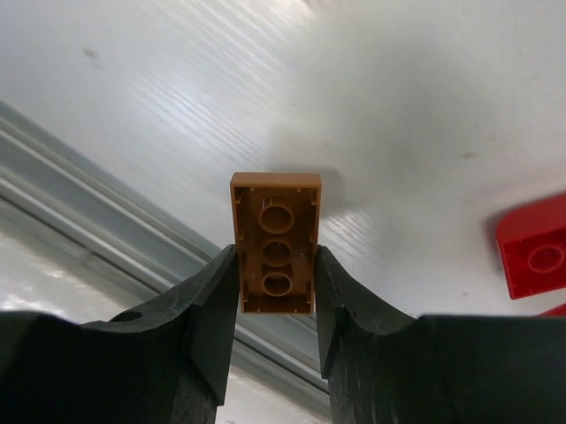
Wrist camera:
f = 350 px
**If I'm looking through this camera, how far away is the surface at (214, 32)?**
Roughly 13.2 centimetres.

**If I'm looking through this camera, how far away is the surface at (185, 69)?**
Roughly 14.0 centimetres.

**If I'm looking through this camera, how far away is the surface at (488, 229)?**
Roughly 15.6 centimetres.

**If I'm looking through this camera, how far away is the surface at (343, 57)?**
Roughly 13.1 centimetres.

**If I'm looking through this camera, how far away is the surface at (353, 70)?**
Roughly 13.3 centimetres.

**If I'm looking through this camera, how far away is the surface at (227, 114)?**
Roughly 14.6 centimetres.

**Is the surface at (354, 162) nearer than 23 centimetres to the camera or not?**
yep

**Can you estimate how far the surface at (227, 114) is from the surface at (488, 229)?**
Close to 12.7 centimetres.

